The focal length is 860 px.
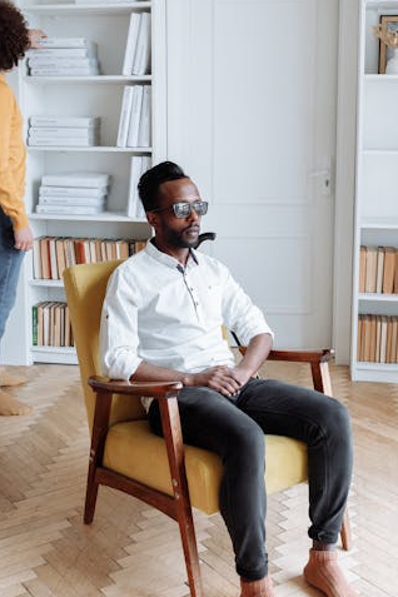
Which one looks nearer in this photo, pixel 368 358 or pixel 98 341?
pixel 98 341

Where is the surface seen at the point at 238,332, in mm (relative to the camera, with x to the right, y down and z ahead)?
(131, 113, 2871)

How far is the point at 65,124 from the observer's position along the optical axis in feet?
15.2

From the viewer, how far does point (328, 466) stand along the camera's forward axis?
2410 mm

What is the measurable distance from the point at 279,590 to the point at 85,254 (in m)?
2.65

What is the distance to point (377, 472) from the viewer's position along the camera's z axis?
133 inches

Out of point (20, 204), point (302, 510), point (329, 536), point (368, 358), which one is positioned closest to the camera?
point (329, 536)

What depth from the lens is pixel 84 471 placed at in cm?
334

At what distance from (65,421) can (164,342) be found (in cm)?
143

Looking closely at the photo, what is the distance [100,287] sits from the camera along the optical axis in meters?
2.82

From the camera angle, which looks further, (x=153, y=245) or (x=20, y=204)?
(x=20, y=204)

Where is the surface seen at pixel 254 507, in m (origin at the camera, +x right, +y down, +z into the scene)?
(0.14, 0.54, 2.24)

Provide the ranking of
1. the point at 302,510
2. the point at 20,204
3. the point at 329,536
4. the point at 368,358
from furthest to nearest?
the point at 368,358 > the point at 20,204 > the point at 302,510 > the point at 329,536

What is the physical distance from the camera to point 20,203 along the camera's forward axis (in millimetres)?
3845

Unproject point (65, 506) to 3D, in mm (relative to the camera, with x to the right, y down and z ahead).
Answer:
(-472, 734, 3022)

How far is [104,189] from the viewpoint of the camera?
480 centimetres

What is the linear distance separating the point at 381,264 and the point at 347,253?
1.08 feet

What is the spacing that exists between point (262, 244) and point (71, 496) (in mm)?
2294

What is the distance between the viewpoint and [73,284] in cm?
276

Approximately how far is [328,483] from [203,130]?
115 inches

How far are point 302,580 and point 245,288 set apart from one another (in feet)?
8.70

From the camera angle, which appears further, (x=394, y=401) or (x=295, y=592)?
(x=394, y=401)

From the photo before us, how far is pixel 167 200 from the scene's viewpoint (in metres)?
2.62
